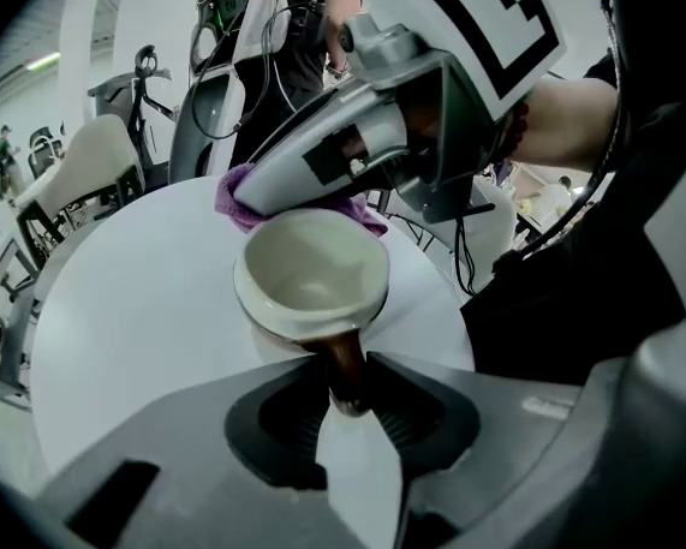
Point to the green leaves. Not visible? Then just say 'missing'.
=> missing
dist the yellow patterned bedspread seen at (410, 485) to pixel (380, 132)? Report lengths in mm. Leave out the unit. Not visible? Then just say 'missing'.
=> missing
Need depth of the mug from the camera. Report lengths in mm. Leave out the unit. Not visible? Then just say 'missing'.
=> 117
